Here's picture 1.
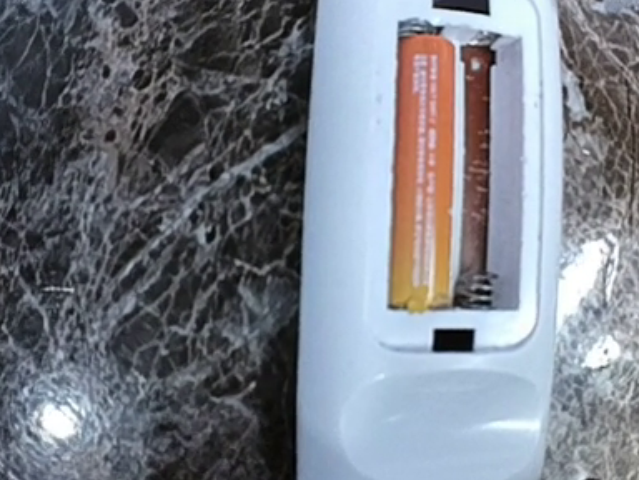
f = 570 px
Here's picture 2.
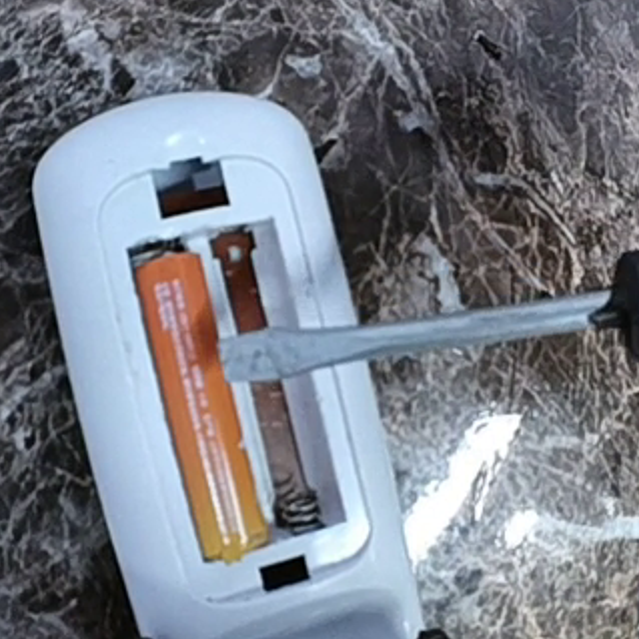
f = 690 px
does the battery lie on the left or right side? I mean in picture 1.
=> Right.
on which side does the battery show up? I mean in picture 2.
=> Left.
